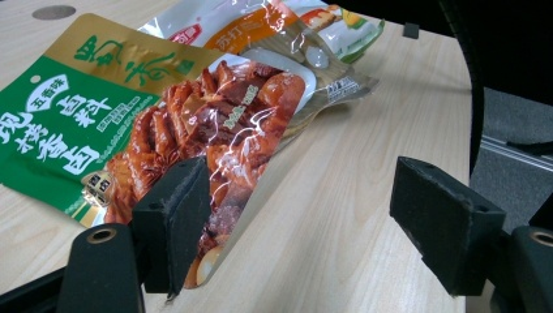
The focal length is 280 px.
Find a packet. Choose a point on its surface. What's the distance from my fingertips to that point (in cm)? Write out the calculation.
Where the fingertips would meet: at (300, 175), depth ≈ 11.4 cm
Packet: at (129, 102), depth ≈ 21.5 cm
Ahead = object depth − fingertip depth = 21.5 − 11.4 = 10.1 cm
Right of the fingertips ≈ -12.2 cm
Down from the fingertips ≈ -4.9 cm
Straight-line distance = √(ahead² + right² + down²) = √(10.1² + (-12.2)² + (-4.9)²) = 16.6 cm
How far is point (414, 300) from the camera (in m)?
0.161
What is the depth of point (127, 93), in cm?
22.1
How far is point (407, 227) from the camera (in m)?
0.093
